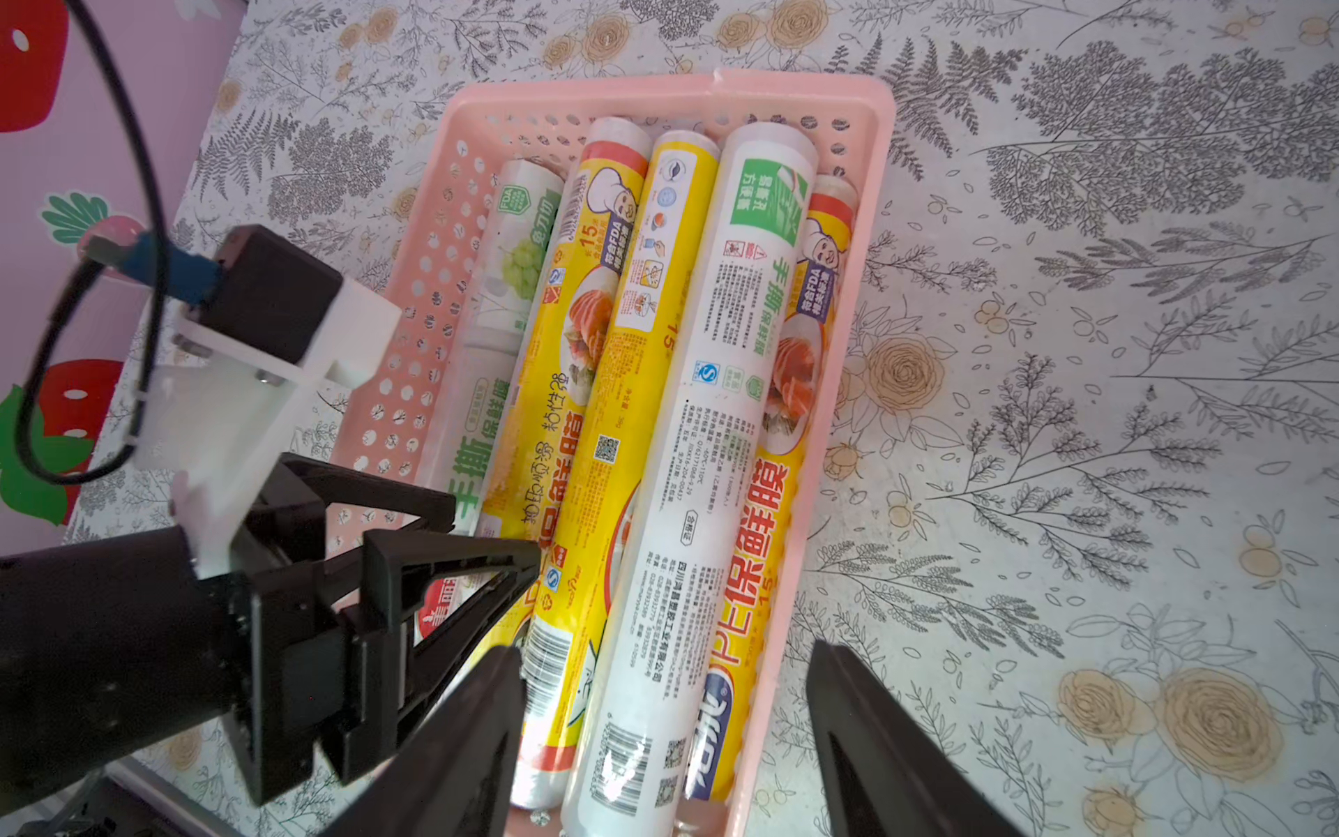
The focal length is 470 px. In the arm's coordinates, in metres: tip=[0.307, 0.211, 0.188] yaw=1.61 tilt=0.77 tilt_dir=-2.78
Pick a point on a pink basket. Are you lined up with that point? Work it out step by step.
Pink basket: pixel (499, 120)
Spot straight below the gripper: (748, 602)
Gap right in the image: about -0.140 m
Gap up in the image: about 0.265 m
Image right, in the arm's axes = (cos(yaw), sin(yaw)) = (cos(1.61), sin(1.61)) = (-0.039, 0.999)
Image up, in the arm's axes = (-sin(yaw), cos(yaw)) = (-0.999, -0.039)
Move = gap right * image right + gap up * image up = -0.140 * (-0.039, 0.999) + 0.265 * (-0.999, -0.039) = (-0.259, -0.150) m
New position = tip + move = (0.307, 0.211) + (-0.259, -0.150) = (0.048, 0.061) m
Length of the move = sqrt((-0.259)^2 + (-0.150)^2) = 0.299 m
Lined up (within 0.02 m)? 0.299 >= 0.02, so no
